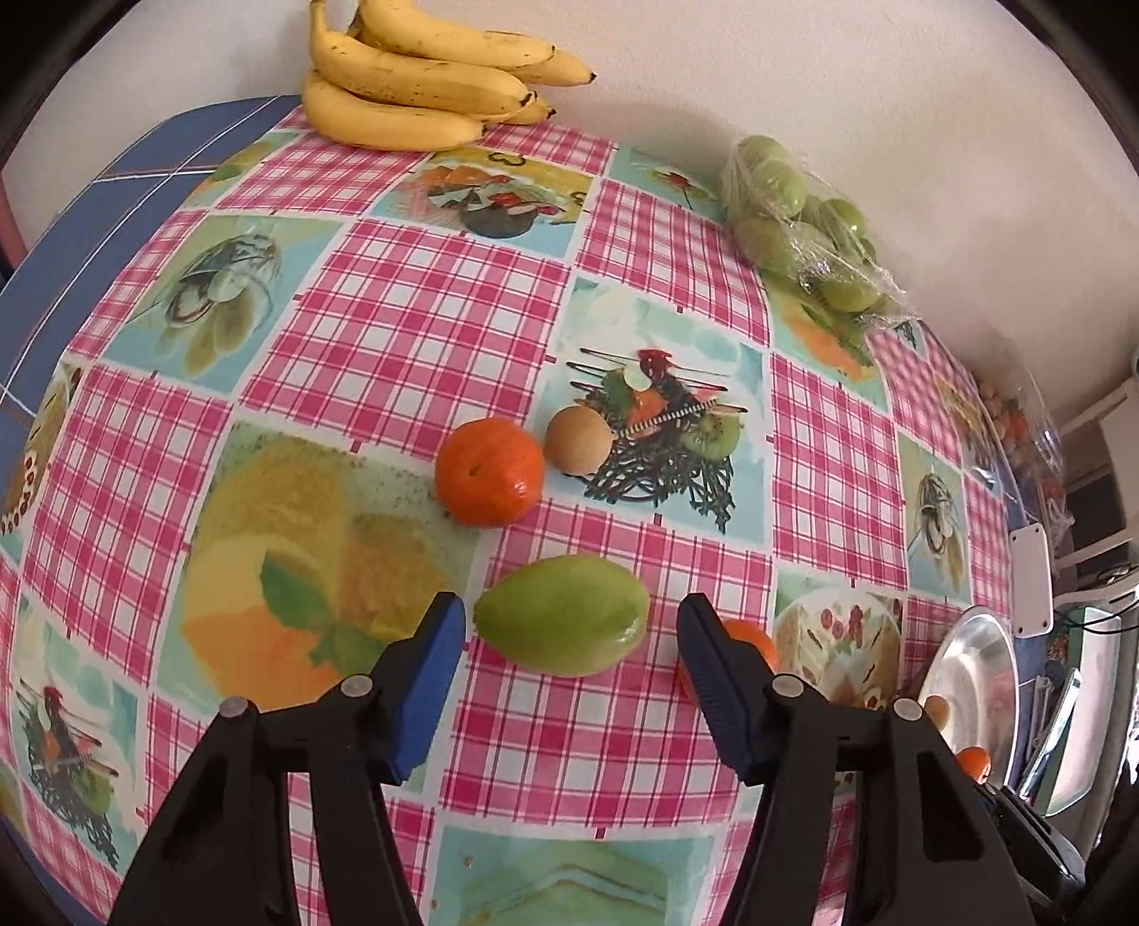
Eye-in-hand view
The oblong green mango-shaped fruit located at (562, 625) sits 12.1 cm from the camera.
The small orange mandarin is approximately 3.6 cm in width.
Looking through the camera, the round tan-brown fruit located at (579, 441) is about 15.8 cm away.
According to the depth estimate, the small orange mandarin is 13.5 cm from the camera.
